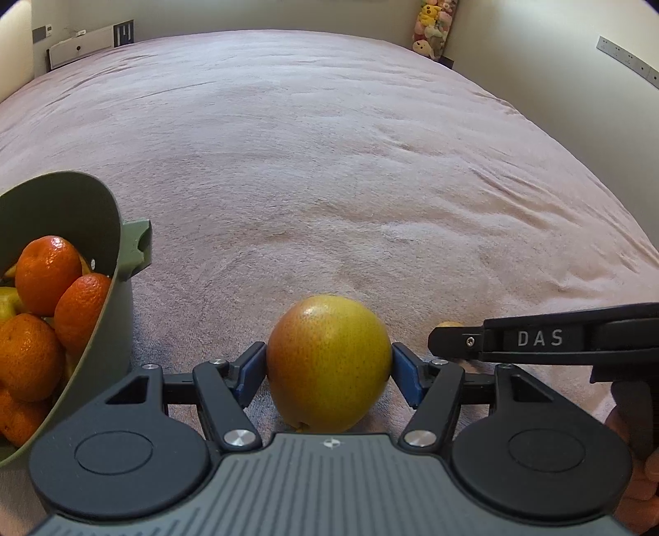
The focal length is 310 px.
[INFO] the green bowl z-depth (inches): 4.4
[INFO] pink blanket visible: yes
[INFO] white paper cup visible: no
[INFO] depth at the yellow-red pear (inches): 4.6
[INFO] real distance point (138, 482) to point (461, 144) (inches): 20.0
